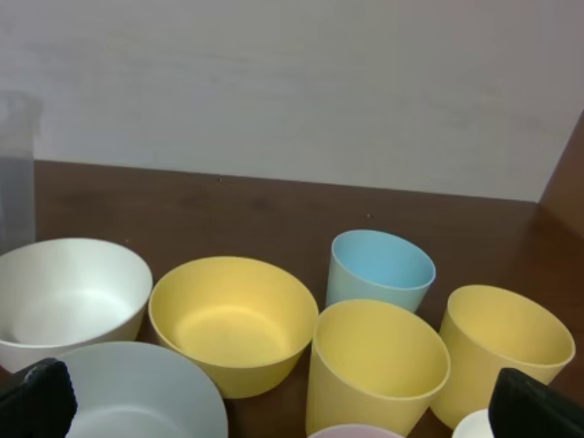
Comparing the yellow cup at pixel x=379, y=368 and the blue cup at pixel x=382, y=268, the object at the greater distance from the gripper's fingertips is the blue cup.
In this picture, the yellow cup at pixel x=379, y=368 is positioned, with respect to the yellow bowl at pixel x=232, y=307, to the right.
